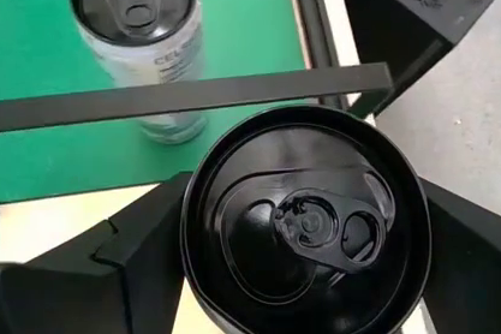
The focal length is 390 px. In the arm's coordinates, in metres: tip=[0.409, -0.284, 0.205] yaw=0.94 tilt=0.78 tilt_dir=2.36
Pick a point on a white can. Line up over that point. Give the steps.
White can: at (137, 7)
Where the gripper would land: (299, 190)
Offset right in the image ≈ -0.059 m
Offset up in the image ≈ 0.084 m
Image right, in the arm's axes = (cos(yaw), sin(yaw)) = (cos(0.94), sin(0.94)) = (0.590, 0.808)
Image up, in the arm's axes = (-sin(yaw), cos(yaw)) = (-0.808, 0.590)
Move = offset right × image right + offset up × image up = -0.059 × (0.590, 0.808) + 0.084 × (-0.808, 0.590) = (-0.103, 0.002) m
Target = tip + move = (0.409, -0.284) + (-0.103, 0.002) = (0.306, -0.282) m
Length of the move = √((-0.103)² + 0.002²) = 0.103 m
Already lined up (within 0.02 m)? 0.103 ≥ 0.02, so no
